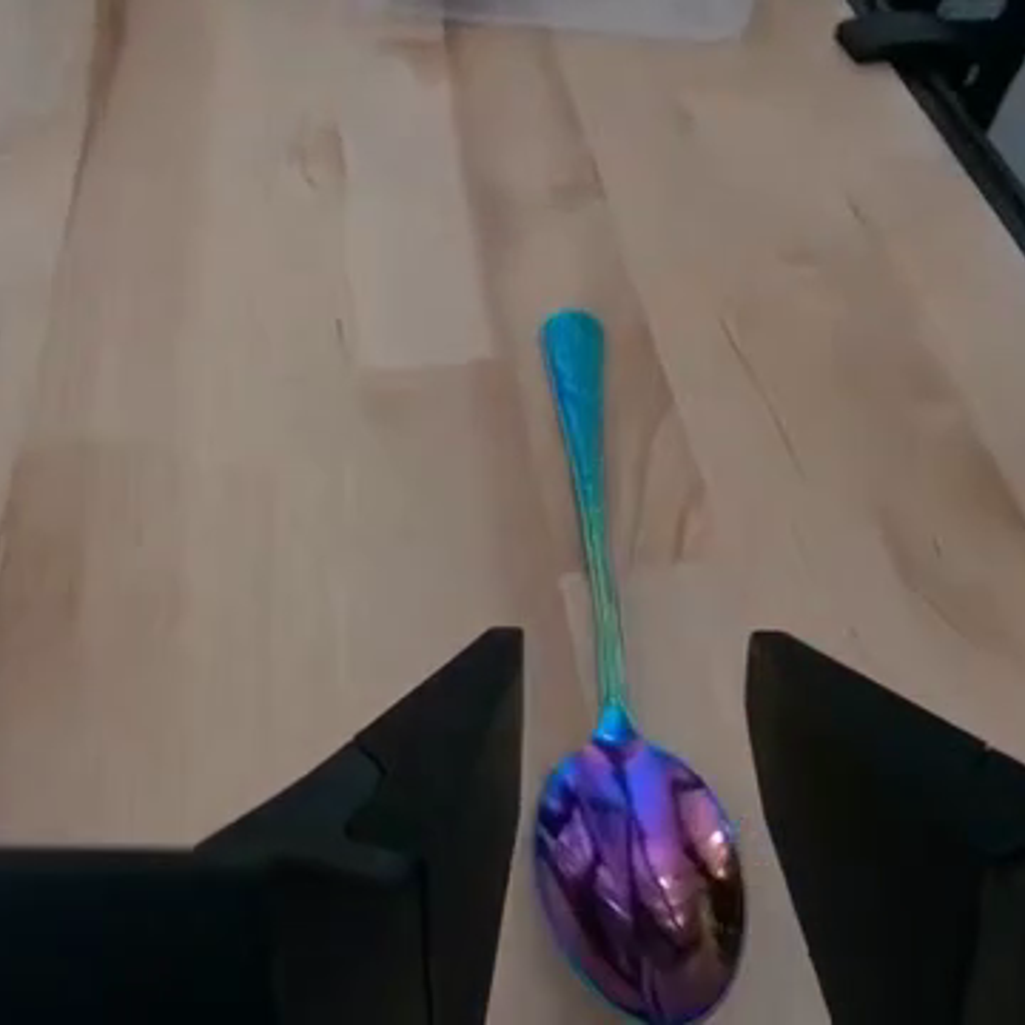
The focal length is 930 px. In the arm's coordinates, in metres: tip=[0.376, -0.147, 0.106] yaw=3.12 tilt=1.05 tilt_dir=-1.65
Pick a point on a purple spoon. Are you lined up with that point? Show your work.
Purple spoon: pixel (636, 866)
Spot straight below the gripper: (580, 904)
Gap right in the image ≈ 0.011 m
Gap up in the image ≈ 0.007 m
Image right, in the arm's axes = (cos(yaw), sin(yaw)) = (cos(3.12), sin(3.12)) = (-1.000, 0.022)
Image up, in the arm's axes = (-sin(yaw), cos(yaw)) = (-0.022, -1.000)
Move = gap right × image right + gap up × image up = 0.011 × (-1.000, 0.022) + 0.007 × (-0.022, -1.000) = (-0.011, -0.007) m
Goal = tip + move = (0.376, -0.147) + (-0.011, -0.007) = (0.365, -0.154) m
Distance to move = √((-0.011)² + (-0.007)²) = 0.013 m
Lined up (within 0.02 m)? 0.013 < 0.02, so yes
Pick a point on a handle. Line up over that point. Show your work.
Handle: pixel (573, 328)
Spot straight below the gripper: (580, 904)
Gap right in the image ≈ 0.001 m
Gap up in the image ≈ 0.178 m
Image right, in the arm's axes = (cos(yaw), sin(yaw)) = (cos(3.12), sin(3.12)) = (-1.000, 0.022)
Image up, in the arm's axes = (-sin(yaw), cos(yaw)) = (-0.022, -1.000)
Move = gap right × image right + gap up × image up = 0.001 × (-1.000, 0.022) + 0.178 × (-0.022, -1.000) = (-0.005, -0.178) m
Goal = tip + move = (0.376, -0.147) + (-0.005, -0.178) = (0.371, -0.325) m
Distance to move = √((-0.005)² + (-0.178)²) = 0.178 m
Lined up already (within 0.02 m)? 0.178 ≥ 0.02, so no
